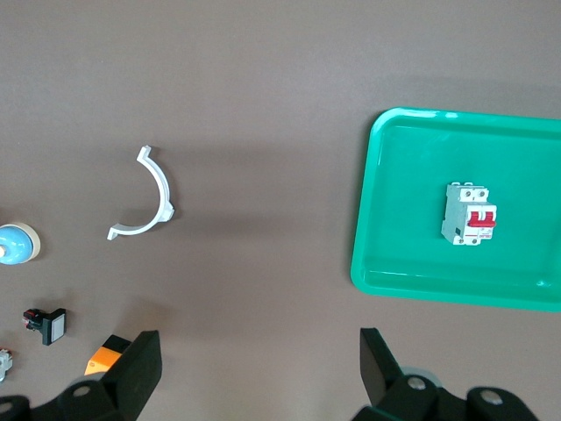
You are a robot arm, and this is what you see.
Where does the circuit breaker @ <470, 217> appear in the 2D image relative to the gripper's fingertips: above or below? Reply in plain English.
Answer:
The circuit breaker @ <470, 217> appears above the gripper's fingertips in the 2D image.
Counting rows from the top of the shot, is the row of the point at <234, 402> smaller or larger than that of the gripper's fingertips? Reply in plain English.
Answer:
The row number is larger for the point at <234, 402>.
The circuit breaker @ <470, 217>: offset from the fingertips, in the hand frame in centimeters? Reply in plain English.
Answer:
The hand-frame displacement from the fingertips to the circuit breaker @ <470, 217> is 24.5cm to the right, 2.4cm up and 25.5cm forward.
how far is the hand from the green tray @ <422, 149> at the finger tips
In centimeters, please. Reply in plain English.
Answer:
The straight-line distance between the gripper tips and the green tray @ <422, 149> is 38.8cm.
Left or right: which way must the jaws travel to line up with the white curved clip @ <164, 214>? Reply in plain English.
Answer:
In this image, the white curved clip @ <164, 214> sits on the gripper's left.
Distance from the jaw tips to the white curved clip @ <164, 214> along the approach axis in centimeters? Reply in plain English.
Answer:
The forward distance from the fingertips along the gripper's pointing direction to the white curved clip @ <164, 214> is 32.8cm.
